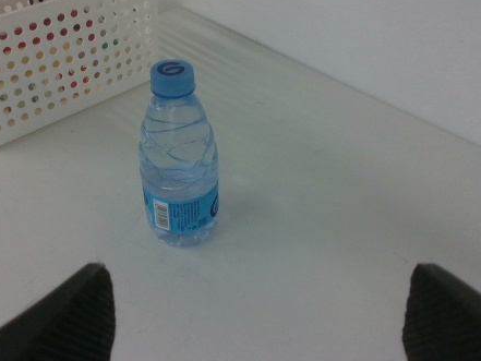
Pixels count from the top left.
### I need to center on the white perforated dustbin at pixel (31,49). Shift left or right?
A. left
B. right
A.

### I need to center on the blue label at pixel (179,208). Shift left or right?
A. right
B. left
B.

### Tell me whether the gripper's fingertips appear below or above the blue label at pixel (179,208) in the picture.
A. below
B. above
A.

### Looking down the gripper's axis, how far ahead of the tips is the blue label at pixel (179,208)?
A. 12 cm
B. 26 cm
B.

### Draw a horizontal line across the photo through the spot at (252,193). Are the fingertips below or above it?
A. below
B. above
A.

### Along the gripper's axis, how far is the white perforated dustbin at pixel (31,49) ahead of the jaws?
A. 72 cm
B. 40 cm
B.

